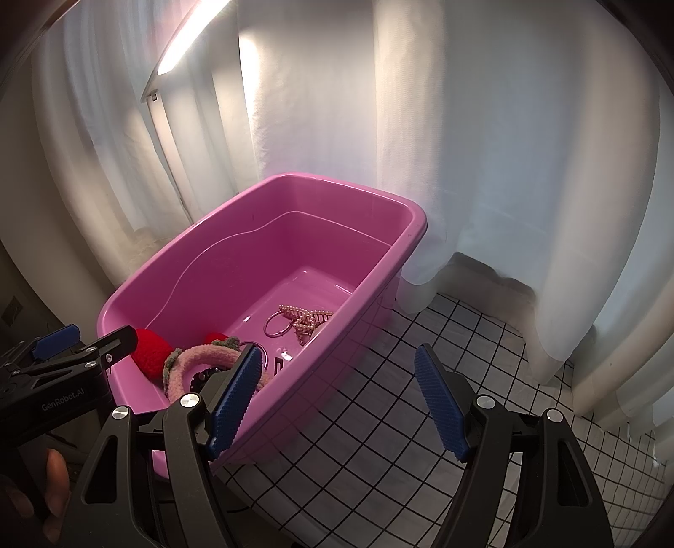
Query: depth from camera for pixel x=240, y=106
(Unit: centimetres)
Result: roughly 37.4 centimetres
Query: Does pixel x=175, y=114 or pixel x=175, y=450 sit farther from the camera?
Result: pixel x=175, y=114
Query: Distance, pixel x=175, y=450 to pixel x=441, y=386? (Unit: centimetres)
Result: roughly 8.7 centimetres
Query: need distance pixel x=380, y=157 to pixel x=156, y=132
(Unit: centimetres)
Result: roughly 41.4 centimetres
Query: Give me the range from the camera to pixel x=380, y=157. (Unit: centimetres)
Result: roughly 28.9 centimetres
